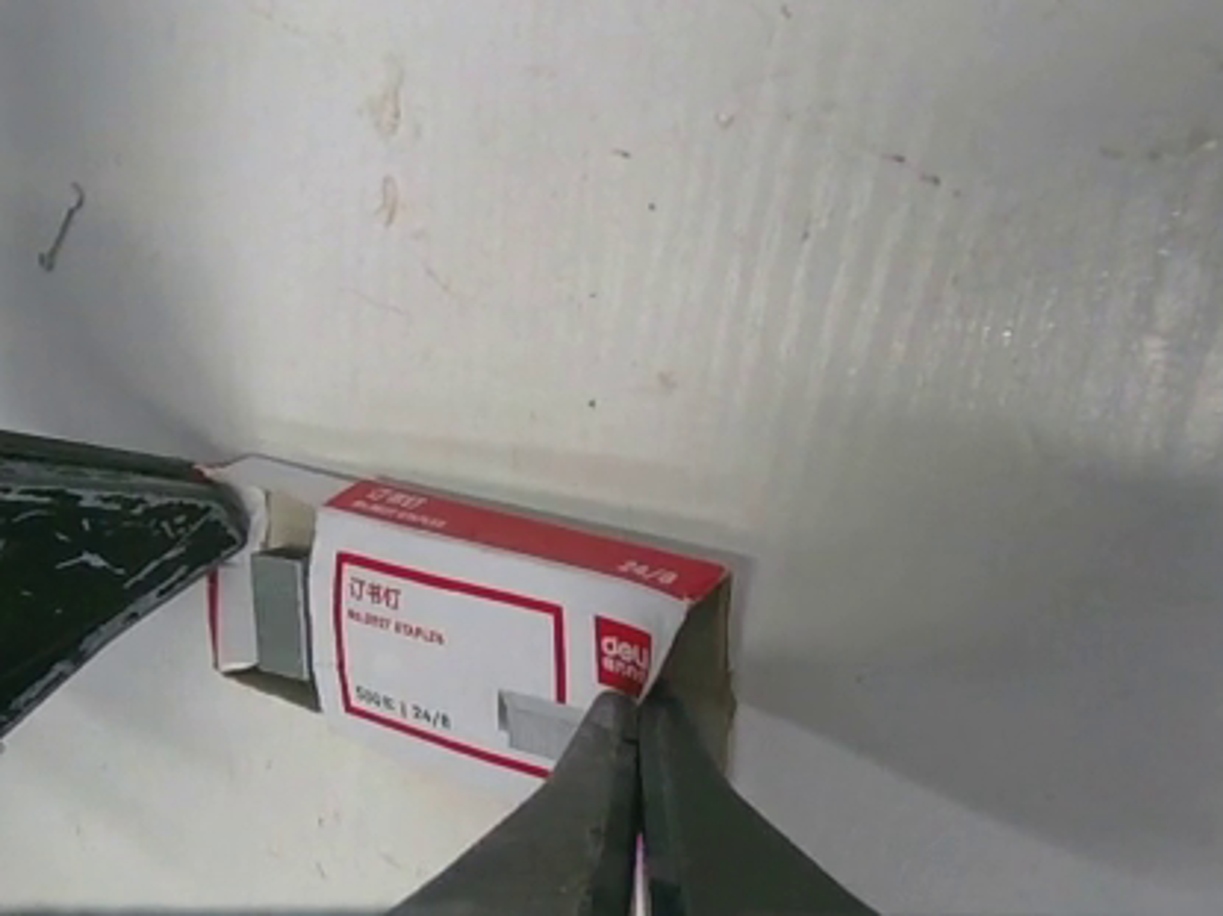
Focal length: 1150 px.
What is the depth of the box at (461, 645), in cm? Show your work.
Physical size ≈ 4.0 cm
Edge pixels: (434, 763), (493, 507)
Apparent size = √((493 − 434)² + (763 − 507)²) = 263 px
Depth = focal length × physical size / apparent size = 1150 × 4.0 / 263 = 17.5 cm
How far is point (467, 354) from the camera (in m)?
0.17
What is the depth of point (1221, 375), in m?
0.12
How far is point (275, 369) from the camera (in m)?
0.19
